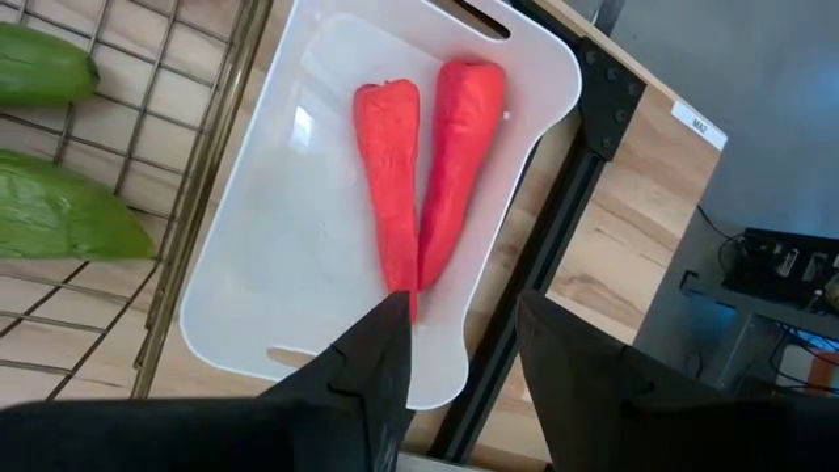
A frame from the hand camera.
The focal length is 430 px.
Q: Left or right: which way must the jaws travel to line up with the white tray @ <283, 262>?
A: Left.
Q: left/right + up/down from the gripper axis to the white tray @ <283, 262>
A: Left: 9.5 centimetres, then down: 4.9 centimetres.
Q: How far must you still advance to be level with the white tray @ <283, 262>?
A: ~14.0 centimetres.
